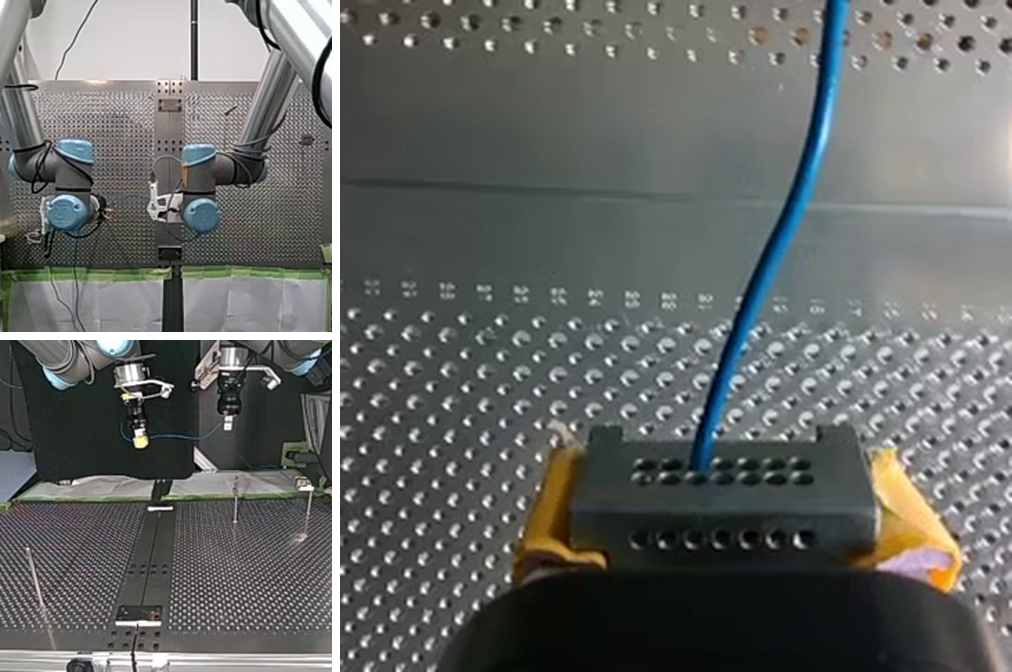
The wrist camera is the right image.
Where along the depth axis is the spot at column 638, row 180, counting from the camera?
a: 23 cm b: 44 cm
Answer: b
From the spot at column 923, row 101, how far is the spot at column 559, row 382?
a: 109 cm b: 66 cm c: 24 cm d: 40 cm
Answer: c
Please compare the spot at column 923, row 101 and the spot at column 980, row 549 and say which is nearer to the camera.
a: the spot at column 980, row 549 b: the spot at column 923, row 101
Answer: b
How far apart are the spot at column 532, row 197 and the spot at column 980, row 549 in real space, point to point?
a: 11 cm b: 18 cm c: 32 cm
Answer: c
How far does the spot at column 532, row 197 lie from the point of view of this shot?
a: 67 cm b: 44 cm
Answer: b
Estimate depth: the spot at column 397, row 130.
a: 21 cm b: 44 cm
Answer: b
